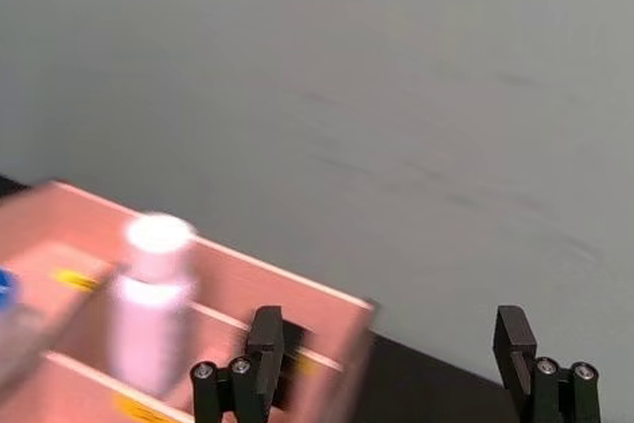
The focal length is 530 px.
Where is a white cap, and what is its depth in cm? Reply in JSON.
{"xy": [160, 239], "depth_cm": 29.2}
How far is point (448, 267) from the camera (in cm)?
51.8
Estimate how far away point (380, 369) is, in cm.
49.8
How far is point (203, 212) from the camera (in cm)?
59.2
